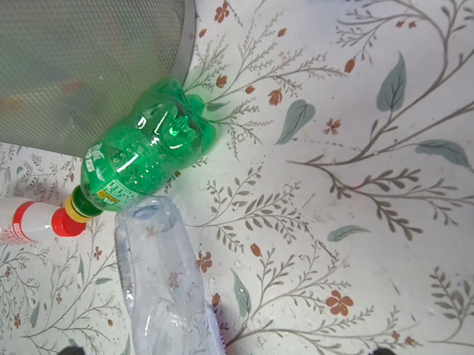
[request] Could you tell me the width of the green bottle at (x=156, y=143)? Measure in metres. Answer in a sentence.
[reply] I'd say 0.057 m.
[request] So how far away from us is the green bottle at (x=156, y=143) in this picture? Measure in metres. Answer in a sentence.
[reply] That's 0.219 m.
